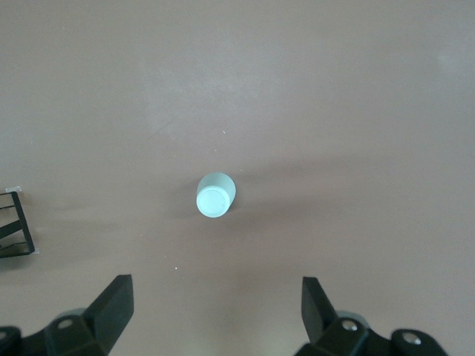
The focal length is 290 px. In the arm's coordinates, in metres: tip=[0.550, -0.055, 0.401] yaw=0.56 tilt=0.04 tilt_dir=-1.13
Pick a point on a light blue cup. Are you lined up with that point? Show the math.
Light blue cup: pixel (217, 188)
Spot straight below the gripper: (232, 176)
Error right in the picture ≈ -0.024 m
Error up in the picture ≈ -0.007 m
Picture right, in the arm's axes = (cos(yaw), sin(yaw)) = (cos(0.56), sin(0.56)) = (0.847, 0.531)
Picture up, in the arm's axes = (-sin(yaw), cos(yaw)) = (-0.531, 0.847)
Move = error right * picture right + error up * picture up = -0.024 * (0.847, 0.531) + (-0.007) * (-0.531, 0.847) = (-0.017, -0.019) m
New position = tip + move = (0.550, -0.055) + (-0.017, -0.019) = (0.533, -0.074) m
Distance to move = sqrt((-0.017)^2 + (-0.019)^2) = 0.025 m
Lined up (within 0.02 m)? 0.025 >= 0.02, so no
